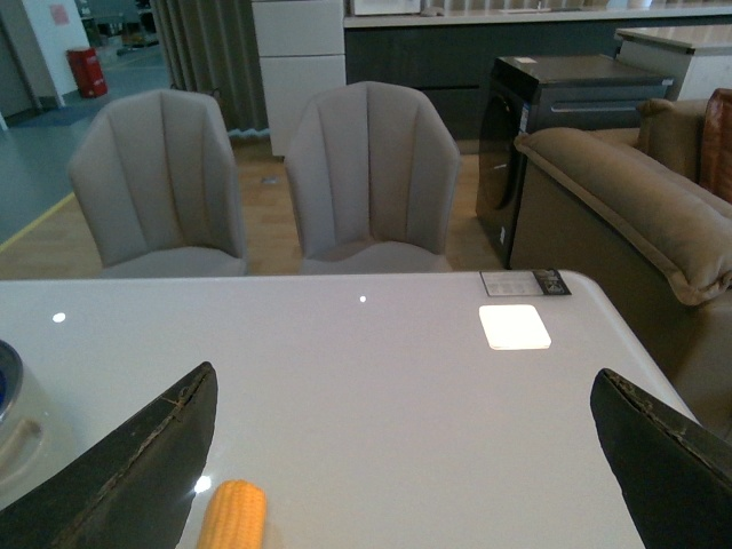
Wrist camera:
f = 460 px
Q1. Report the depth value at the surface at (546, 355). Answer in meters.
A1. Around 0.629 m

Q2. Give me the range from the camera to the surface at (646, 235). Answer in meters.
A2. Around 1.027 m

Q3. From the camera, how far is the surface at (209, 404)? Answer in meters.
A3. Around 0.096 m

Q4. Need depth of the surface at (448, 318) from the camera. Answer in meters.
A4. Around 0.698 m

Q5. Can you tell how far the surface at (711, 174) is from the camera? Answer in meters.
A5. Around 1.269 m

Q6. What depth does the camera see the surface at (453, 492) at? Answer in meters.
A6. Around 0.456 m

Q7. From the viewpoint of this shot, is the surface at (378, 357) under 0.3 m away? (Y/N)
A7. N

